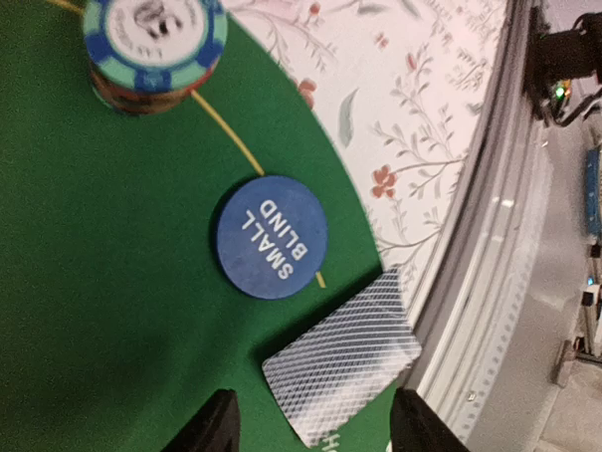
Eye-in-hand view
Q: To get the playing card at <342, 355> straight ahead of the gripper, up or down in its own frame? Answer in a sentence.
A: In the gripper's own frame, the vertical direction toward the playing card at <342, 355> is down.
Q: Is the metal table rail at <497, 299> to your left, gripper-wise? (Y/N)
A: N
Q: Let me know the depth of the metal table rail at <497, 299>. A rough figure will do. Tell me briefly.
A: 253 mm, roughly.
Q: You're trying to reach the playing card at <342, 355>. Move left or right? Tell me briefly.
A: From what I can see, right.
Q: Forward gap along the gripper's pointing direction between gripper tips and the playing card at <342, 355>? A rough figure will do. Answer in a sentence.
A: That'd be 45 mm.
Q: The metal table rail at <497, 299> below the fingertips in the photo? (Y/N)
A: N.
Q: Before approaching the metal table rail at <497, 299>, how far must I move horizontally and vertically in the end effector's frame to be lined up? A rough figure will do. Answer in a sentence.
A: It's 152 mm to the right and 71 mm down in the gripper's frame.
